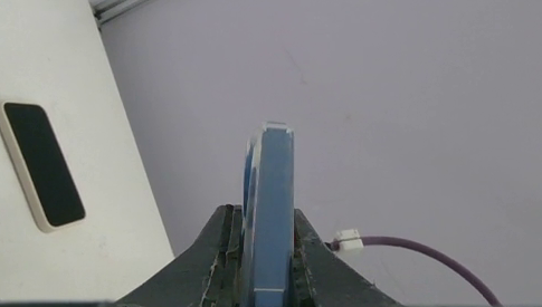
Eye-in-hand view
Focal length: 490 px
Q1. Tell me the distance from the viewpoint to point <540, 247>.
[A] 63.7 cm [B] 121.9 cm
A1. A

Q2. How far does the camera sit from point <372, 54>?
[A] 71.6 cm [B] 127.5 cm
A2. A

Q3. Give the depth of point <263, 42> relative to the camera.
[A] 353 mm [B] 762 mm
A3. B

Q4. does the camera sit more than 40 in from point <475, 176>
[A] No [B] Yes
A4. A

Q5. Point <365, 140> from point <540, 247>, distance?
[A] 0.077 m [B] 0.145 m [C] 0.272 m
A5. C

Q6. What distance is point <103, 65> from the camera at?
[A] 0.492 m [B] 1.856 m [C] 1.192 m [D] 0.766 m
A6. D

